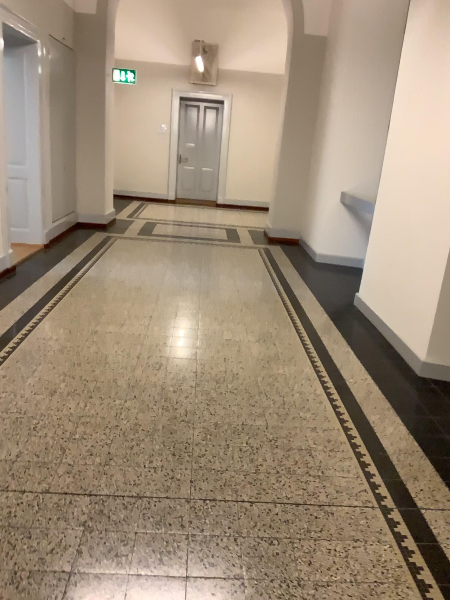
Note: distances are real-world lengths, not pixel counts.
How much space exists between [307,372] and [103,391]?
4.47 feet

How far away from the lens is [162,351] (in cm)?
354

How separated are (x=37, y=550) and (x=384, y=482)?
151 cm

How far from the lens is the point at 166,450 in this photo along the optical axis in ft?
8.02

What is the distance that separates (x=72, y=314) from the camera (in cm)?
409

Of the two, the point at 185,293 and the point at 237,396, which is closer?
the point at 237,396

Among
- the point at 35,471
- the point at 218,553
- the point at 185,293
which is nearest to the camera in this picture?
the point at 218,553

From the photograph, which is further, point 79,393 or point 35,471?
point 79,393

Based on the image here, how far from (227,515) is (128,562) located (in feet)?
1.47

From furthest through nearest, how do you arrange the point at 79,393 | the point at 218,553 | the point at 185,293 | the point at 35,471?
1. the point at 185,293
2. the point at 79,393
3. the point at 35,471
4. the point at 218,553

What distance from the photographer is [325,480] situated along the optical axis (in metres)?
2.32

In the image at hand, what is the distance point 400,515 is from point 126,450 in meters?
1.27

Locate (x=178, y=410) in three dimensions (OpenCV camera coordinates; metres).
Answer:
(-0.27, 0.63, 2.81)

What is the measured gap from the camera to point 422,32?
12.4ft

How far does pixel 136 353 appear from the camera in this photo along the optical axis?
11.4ft

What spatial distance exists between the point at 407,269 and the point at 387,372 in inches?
34.5

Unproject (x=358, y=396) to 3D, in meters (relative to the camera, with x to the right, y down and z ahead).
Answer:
(0.83, 0.61, 3.13)

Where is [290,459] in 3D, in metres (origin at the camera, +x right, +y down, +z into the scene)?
(0.32, 0.79, 2.46)

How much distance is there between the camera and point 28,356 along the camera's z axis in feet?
10.8

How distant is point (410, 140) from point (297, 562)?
3207mm

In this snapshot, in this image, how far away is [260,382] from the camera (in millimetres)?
3232

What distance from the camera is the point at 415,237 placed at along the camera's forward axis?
3.76 m
